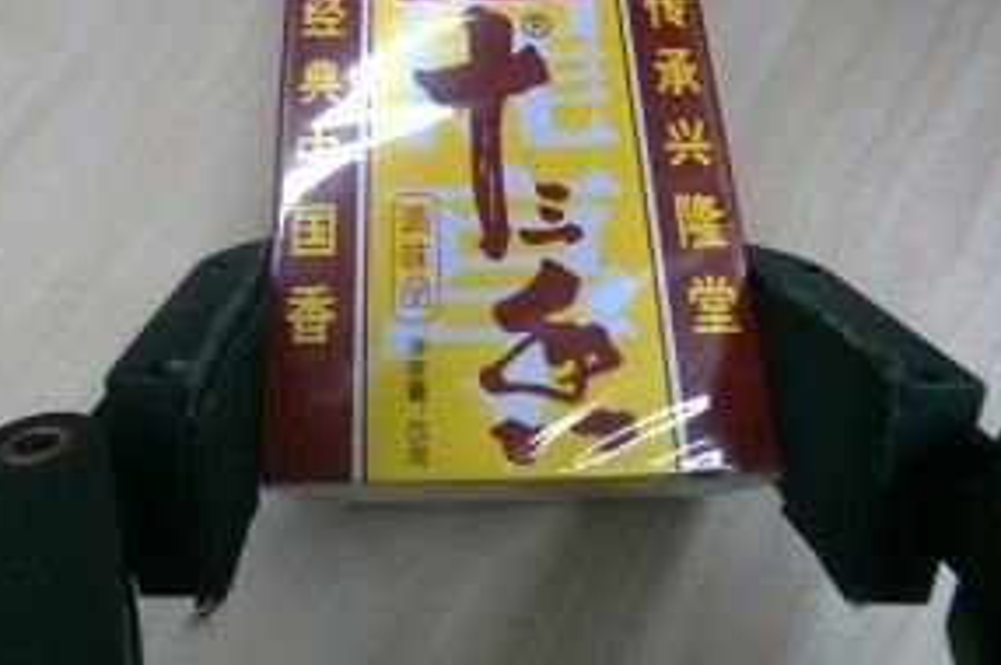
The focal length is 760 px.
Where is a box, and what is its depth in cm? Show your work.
Location: (509, 180)
Edge pixels: (281, 164), (729, 164)
Size in the image = 729 − 281 = 448 px
True size ≈ 5.1 cm
Distance from the camera = focal length × true size ÷ size in the image = 760 × 5.1 ÷ 448 = 8.7 cm
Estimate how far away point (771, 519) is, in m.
0.109
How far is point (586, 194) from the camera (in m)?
0.085
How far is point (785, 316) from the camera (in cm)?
7.8
